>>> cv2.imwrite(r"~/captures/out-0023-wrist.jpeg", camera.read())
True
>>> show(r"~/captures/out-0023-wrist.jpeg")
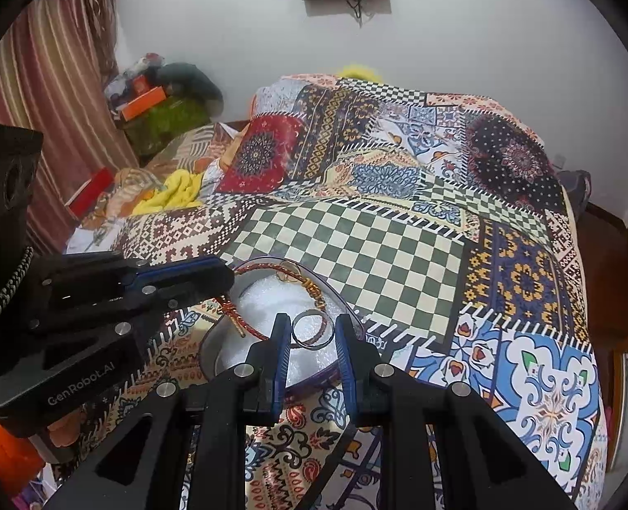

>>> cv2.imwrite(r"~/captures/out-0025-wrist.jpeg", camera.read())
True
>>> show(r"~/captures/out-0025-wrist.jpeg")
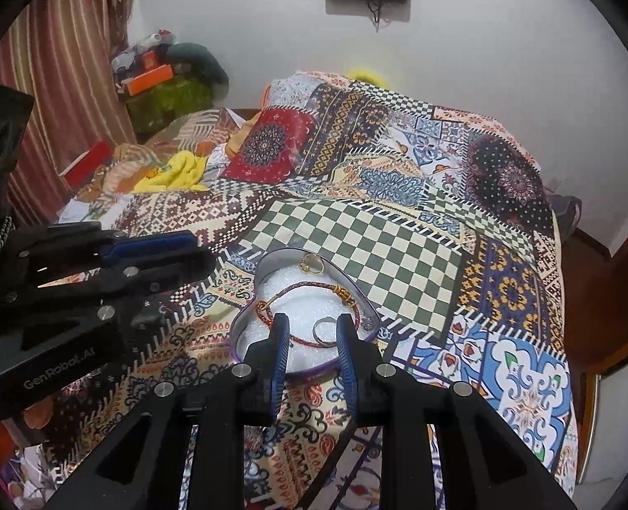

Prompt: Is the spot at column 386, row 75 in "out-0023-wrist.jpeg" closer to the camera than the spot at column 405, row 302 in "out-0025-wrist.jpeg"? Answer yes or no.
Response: No.

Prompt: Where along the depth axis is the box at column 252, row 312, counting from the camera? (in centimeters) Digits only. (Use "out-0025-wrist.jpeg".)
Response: 16.5

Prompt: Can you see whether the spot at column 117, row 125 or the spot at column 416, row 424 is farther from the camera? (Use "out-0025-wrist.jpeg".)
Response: spot at column 117, row 125

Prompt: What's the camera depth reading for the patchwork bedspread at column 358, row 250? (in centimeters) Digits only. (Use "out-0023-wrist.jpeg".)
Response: 21.3

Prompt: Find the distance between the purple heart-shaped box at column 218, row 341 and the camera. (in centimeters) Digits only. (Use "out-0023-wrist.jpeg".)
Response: 14.5

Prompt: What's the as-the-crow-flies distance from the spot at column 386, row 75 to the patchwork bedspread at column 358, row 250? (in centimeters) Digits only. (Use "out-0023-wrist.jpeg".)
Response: 123.0

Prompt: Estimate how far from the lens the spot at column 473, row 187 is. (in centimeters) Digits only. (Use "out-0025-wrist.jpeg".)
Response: 42.9

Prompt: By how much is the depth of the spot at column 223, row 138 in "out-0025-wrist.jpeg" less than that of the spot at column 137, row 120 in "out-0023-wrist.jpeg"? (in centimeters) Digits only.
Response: 26.7

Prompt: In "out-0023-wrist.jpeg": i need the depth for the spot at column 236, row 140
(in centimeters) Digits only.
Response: 59.2

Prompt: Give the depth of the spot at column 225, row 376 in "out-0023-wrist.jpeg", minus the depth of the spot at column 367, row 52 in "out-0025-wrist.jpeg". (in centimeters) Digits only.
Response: -87.5

